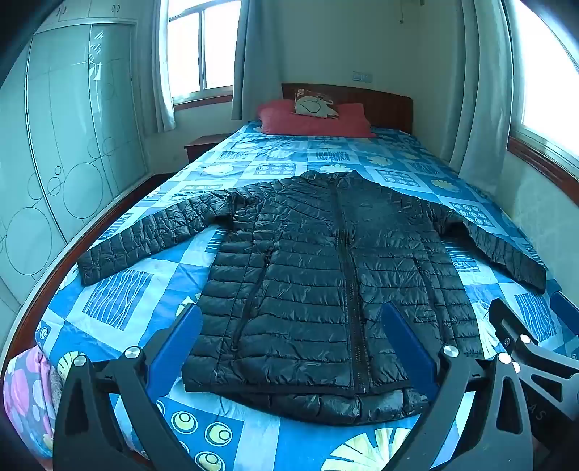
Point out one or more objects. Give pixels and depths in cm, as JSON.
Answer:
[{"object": "bed", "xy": [119, 301], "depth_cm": 32.6}, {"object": "black puffer jacket", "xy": [318, 275], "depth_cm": 36.6}]

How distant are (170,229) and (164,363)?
0.465 m

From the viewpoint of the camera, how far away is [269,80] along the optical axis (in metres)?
1.462

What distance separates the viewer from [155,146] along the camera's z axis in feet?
6.422

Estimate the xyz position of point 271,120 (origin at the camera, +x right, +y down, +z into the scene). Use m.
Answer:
(-0.142, -0.863, 1.402)

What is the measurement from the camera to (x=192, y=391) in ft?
0.710

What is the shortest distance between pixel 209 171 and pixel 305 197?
47.9 cm

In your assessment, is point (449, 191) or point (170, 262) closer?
point (170, 262)

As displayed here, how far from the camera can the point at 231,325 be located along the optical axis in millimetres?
289

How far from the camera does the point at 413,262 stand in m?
0.388

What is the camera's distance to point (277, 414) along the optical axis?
0.208 metres

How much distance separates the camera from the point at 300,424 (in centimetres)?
19.6

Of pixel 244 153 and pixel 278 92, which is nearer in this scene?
pixel 244 153

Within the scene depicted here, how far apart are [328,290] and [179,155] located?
7.626 ft

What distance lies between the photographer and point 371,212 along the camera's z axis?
0.533 meters

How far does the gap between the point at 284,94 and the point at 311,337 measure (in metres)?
1.877

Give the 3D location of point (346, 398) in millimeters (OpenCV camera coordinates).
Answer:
(63, 176, 200)

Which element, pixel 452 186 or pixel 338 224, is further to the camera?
pixel 452 186
